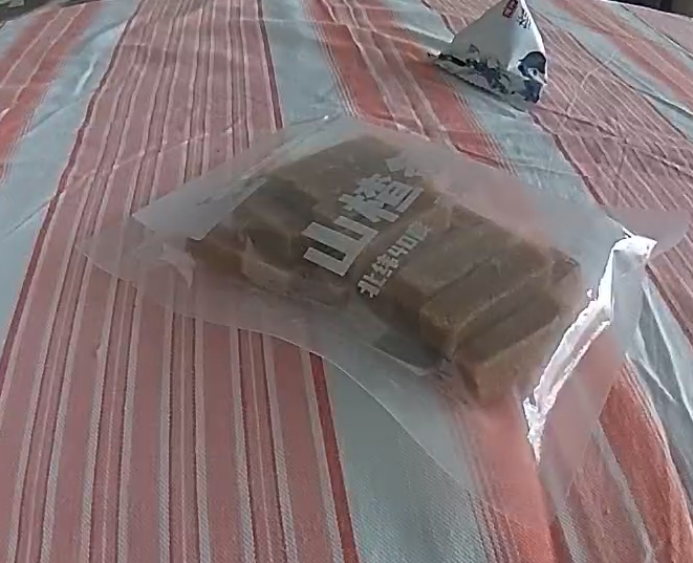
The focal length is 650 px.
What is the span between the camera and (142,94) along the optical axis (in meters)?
0.283

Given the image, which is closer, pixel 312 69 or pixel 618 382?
pixel 618 382

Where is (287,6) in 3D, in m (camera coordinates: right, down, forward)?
(-0.034, -0.180, 0.392)

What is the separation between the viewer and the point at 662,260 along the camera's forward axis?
0.201 m

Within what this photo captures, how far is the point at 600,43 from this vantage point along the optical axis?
388mm

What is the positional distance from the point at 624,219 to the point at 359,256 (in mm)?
115

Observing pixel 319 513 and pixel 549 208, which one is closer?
pixel 319 513

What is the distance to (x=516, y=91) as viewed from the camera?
289 millimetres

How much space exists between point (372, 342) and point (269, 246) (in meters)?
0.037

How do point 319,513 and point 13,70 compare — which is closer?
point 319,513

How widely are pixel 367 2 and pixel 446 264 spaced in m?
0.316

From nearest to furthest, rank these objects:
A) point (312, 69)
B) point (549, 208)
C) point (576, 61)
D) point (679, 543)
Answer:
point (679, 543) < point (549, 208) < point (312, 69) < point (576, 61)

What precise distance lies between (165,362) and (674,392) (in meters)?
0.132

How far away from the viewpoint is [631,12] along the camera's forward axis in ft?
1.595

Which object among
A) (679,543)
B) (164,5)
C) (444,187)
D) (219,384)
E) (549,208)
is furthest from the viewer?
(164,5)

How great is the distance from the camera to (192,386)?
14.9 cm

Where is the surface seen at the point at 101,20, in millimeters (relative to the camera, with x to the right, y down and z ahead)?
(-159, -186, 395)

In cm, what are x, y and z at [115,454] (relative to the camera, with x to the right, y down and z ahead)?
(-5.1, 3.7, 13.3)

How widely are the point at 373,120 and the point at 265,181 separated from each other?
0.089 m

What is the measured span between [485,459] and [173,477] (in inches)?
2.68

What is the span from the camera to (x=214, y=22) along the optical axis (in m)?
0.369

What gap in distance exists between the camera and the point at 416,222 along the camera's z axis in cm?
16.3

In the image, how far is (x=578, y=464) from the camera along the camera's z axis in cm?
13.6
